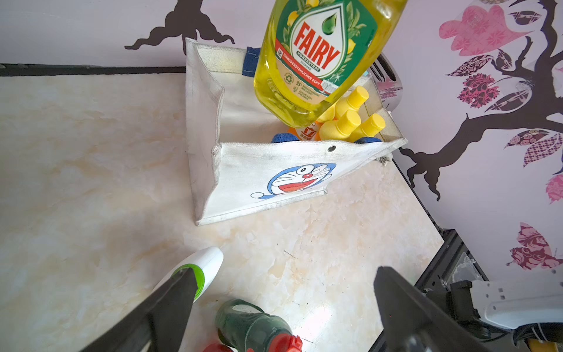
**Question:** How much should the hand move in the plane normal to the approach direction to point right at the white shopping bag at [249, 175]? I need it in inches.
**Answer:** Left by 1.7 in, then down by 1.3 in.

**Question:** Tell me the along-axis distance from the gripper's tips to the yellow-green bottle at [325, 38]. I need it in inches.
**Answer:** 4.8 in.

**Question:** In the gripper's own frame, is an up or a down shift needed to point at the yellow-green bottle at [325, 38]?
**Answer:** Up.

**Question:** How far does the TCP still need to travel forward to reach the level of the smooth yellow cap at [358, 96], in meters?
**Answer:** 0.286 m.

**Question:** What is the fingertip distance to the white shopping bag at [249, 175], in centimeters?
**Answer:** 16.9 cm.

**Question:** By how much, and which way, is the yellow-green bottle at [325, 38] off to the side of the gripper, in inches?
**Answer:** Right by 1.3 in.

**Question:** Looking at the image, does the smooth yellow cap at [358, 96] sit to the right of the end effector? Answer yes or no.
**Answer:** Yes.

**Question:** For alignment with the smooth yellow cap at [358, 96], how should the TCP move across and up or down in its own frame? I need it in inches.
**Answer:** Right by 5.0 in, then up by 1.6 in.

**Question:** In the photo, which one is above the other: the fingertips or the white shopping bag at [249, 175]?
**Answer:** The white shopping bag at [249, 175].

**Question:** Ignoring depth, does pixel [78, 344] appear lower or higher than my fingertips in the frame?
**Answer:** Lower.

